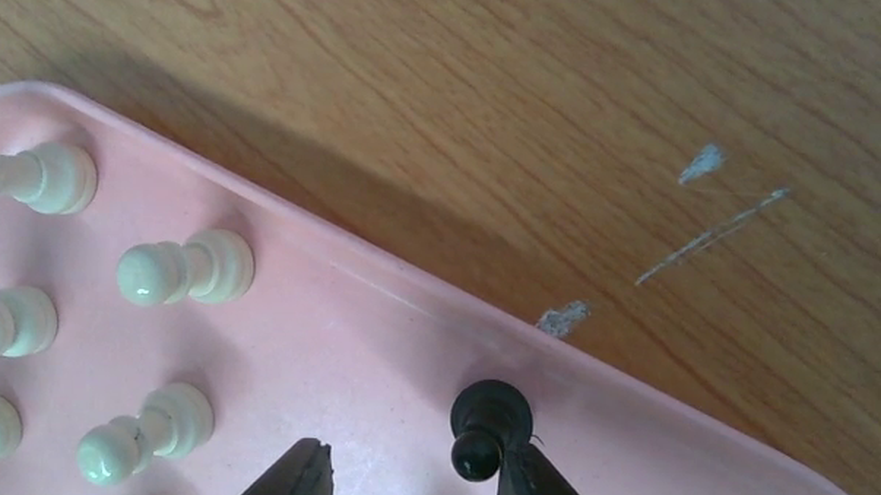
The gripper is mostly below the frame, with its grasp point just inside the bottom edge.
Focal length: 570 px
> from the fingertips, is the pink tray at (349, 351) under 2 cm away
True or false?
false
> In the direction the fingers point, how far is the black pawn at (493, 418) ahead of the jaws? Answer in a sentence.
Counting only the direction the gripper points, the black pawn at (493, 418) is ahead of the jaw tips by 1.1 cm.
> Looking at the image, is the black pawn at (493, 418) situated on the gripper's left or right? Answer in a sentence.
To bring the tool in line with the black pawn at (493, 418), nudge it right.
